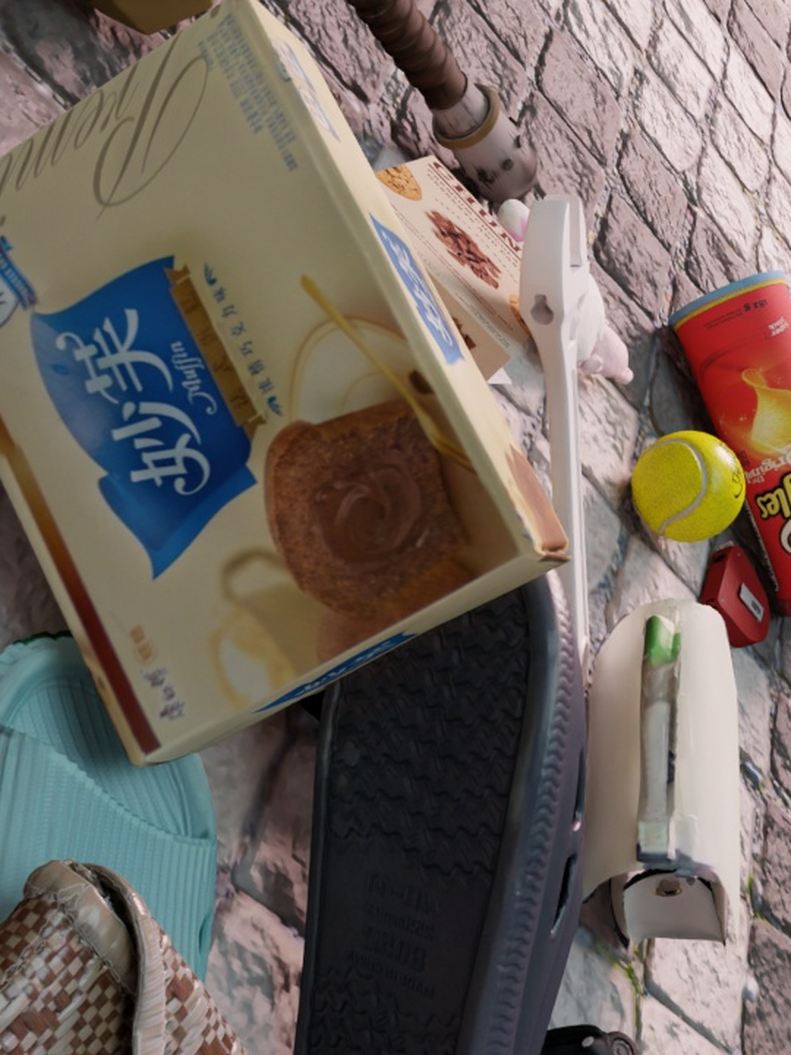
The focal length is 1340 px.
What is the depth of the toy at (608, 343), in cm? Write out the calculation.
Edge pixels: (502, 204), (630, 381)
True span ~ 12.6 cm
Span in the image = sqrt((630 - 502)**2 + (381 - 204)**2) = 218 px
Distance = focal length * true span / span in the image = 1340 * 12.6 / 218 = 77.4 cm
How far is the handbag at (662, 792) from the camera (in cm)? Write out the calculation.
Edge pixels: (658, 600), (667, 938)
True span ~ 15.9 cm
Span in the image = sqrt((667 - 658)**2 + (938 - 600)**2) = 338 px
Distance = focal length * true span / span in the image = 1340 * 15.9 / 338 = 63.0 cm
